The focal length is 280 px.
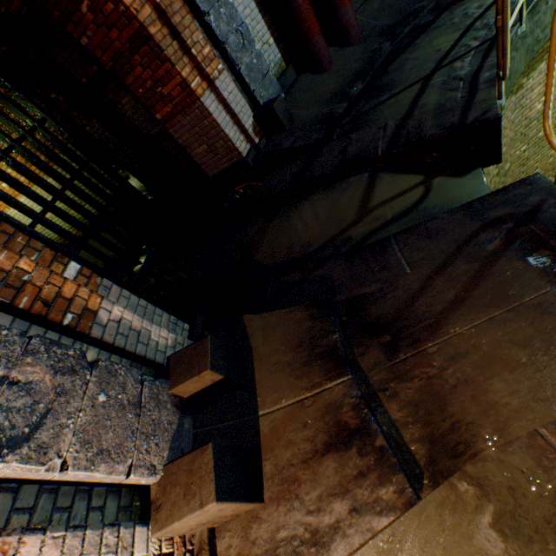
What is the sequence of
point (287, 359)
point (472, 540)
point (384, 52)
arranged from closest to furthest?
point (472, 540), point (287, 359), point (384, 52)

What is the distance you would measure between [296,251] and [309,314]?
50.8 inches

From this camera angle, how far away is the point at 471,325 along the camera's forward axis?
194 centimetres

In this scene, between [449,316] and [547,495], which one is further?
[449,316]

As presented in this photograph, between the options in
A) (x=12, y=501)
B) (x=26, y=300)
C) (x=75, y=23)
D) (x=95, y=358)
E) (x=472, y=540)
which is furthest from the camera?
(x=75, y=23)

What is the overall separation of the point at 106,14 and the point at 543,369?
5.60 metres

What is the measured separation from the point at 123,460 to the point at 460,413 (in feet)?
6.75

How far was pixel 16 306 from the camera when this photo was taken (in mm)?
1670

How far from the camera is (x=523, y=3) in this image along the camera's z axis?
327 cm

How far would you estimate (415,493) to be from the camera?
156 centimetres

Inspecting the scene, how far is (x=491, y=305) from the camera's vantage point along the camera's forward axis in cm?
194

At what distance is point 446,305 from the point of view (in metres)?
2.10

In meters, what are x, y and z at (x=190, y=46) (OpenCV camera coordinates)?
(-1.22, -3.25, 3.90)

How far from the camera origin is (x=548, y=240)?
1.96m

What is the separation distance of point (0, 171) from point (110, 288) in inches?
150

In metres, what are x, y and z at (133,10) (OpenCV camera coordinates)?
(-1.78, -3.29, 3.42)

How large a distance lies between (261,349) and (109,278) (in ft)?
14.1

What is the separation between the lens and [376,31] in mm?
5285

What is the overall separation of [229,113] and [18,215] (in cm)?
763

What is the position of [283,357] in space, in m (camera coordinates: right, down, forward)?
(0.05, 0.70, 2.46)

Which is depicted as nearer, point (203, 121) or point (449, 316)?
point (449, 316)

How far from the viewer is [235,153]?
192 inches

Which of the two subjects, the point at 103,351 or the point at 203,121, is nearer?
the point at 103,351
